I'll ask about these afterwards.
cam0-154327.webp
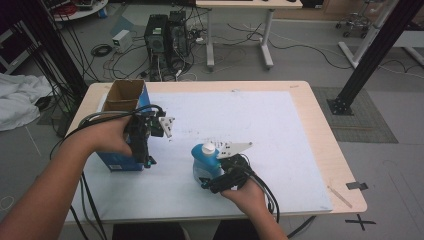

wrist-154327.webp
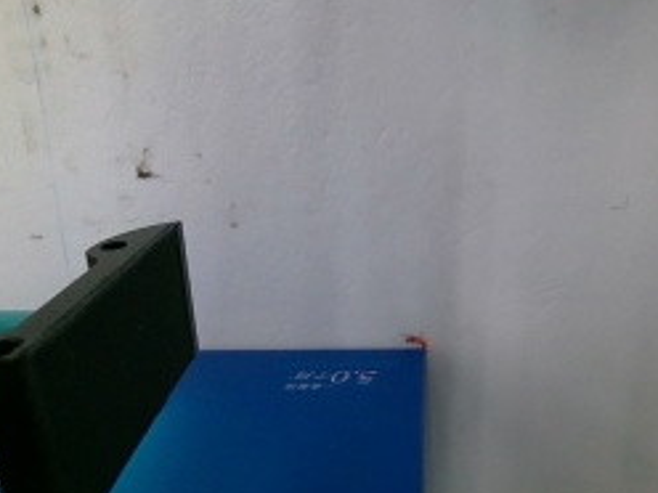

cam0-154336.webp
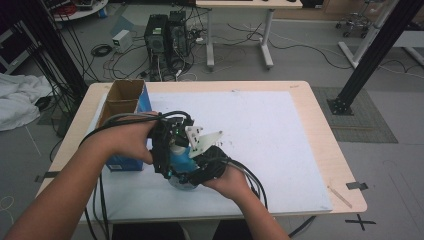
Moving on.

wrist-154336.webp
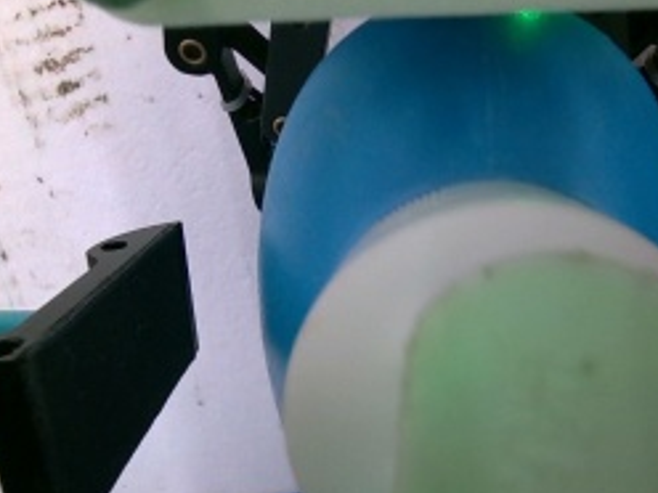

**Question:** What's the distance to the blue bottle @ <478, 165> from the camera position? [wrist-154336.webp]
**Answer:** Close to 0.068 m.

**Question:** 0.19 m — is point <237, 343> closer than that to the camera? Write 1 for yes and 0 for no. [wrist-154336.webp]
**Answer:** 0

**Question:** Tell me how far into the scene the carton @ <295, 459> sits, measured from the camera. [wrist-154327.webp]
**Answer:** Estimated at 0.176 m.

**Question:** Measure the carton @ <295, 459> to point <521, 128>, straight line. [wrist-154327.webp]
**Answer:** It comes to 0.147 m.

